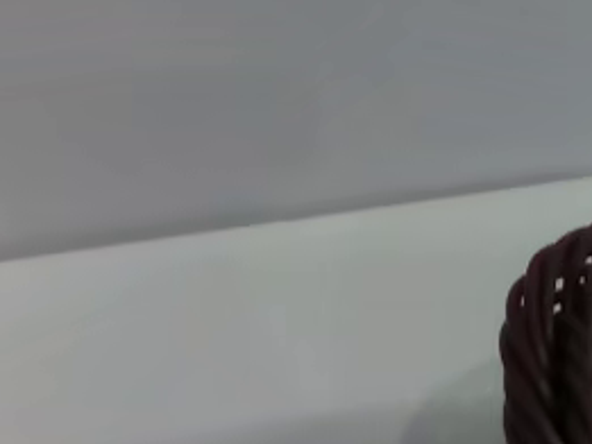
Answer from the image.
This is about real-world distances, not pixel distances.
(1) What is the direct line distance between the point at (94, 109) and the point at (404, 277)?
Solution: 128 millimeters.
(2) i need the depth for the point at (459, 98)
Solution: 500 millimeters.
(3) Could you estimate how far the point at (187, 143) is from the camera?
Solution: 492 millimeters.
